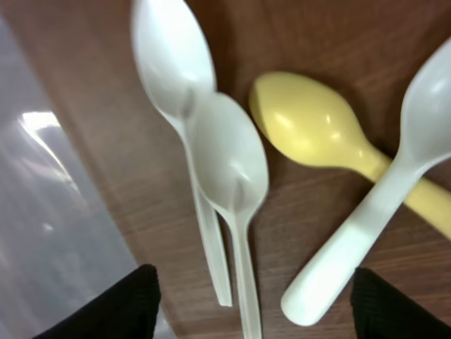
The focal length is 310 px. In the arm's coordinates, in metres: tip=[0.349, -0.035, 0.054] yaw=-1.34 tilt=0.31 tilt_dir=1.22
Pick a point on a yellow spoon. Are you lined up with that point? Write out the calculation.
Yellow spoon: pixel (306, 121)
Spot straight below the gripper: (286, 208)
Gap right in the image ~ 0.008 m
Gap up in the image ~ 0.044 m
Image right, in the arm's axes = (cos(yaw), sin(yaw)) = (cos(-1.34), sin(-1.34)) = (0.229, -0.973)
Image up, in the arm's axes = (-sin(yaw), cos(yaw)) = (0.973, 0.229)
Move = gap right * image right + gap up * image up = 0.008 * (0.229, -0.973) + 0.044 * (0.973, 0.229) = (0.045, 0.002) m
Target = tip + move = (0.349, -0.035) + (0.045, 0.002) = (0.394, -0.033) m
Distance to move = sqrt(0.045**2 + 0.002**2) = 0.045 m
Lined up (within 0.02 m)? 0.045 >= 0.02, so no
